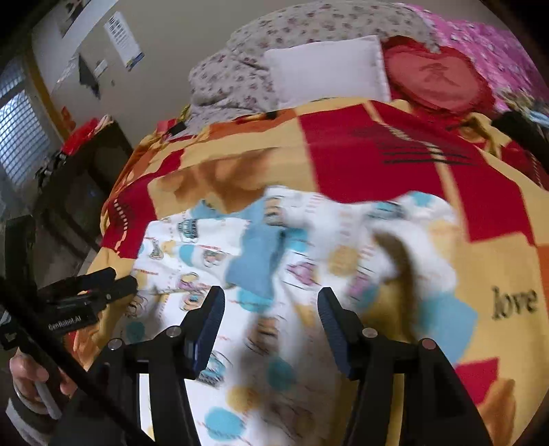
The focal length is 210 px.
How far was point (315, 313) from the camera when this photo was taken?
0.15 m

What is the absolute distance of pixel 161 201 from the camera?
0.928 ft

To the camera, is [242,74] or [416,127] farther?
[242,74]

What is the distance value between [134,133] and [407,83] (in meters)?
1.77

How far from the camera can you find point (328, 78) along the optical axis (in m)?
0.48

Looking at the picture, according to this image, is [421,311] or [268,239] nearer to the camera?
[421,311]

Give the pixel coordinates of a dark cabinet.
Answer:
(79, 192)

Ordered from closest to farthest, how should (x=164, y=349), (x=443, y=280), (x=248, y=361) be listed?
(x=164, y=349) → (x=443, y=280) → (x=248, y=361)

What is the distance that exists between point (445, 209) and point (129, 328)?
1.104ft

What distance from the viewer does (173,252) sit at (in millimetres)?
227

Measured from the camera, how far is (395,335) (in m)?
0.12

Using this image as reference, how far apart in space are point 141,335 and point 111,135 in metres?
1.73

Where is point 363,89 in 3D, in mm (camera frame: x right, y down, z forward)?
(275, -432, 466)

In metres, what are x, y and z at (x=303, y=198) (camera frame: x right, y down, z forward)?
(0.026, -0.029, 0.160)

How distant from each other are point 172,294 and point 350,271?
0.19 metres

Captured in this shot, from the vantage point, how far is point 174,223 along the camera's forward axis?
0.821 ft

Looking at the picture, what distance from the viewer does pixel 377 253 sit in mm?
127

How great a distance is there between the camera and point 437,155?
0.14 meters
